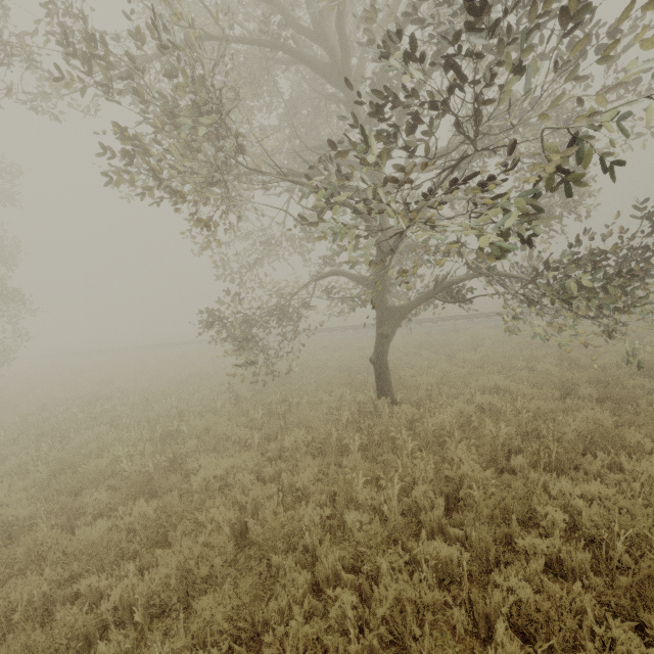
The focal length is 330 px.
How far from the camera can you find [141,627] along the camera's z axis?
12.2 feet

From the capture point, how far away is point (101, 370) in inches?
890

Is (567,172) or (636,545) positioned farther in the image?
(636,545)

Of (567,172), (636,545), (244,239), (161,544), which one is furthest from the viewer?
(244,239)

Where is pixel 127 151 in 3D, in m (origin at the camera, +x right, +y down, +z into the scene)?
(-3.17, -2.78, 5.19)

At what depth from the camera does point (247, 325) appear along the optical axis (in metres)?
11.4

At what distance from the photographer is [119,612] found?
3805 millimetres

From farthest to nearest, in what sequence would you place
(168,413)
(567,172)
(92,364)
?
(92,364), (168,413), (567,172)

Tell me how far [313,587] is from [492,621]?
1.96 metres

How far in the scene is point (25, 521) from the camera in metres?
5.70

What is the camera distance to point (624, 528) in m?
3.65

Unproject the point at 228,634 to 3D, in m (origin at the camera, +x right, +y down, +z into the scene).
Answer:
(-0.96, 3.00, 3.20)

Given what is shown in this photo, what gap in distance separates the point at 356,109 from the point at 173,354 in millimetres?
21067

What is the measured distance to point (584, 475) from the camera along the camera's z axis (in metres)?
5.03

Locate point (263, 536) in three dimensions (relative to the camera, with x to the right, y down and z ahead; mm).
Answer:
(-816, 2684, 4180)

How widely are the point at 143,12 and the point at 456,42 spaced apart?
11891 mm

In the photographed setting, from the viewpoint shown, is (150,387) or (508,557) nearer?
(508,557)

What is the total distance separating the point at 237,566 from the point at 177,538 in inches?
50.3

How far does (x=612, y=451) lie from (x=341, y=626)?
16.5ft

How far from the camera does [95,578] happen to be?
4.10 meters

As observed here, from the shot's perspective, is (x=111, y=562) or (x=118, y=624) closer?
(x=118, y=624)

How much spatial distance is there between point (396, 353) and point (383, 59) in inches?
492

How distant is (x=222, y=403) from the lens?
10.9 meters
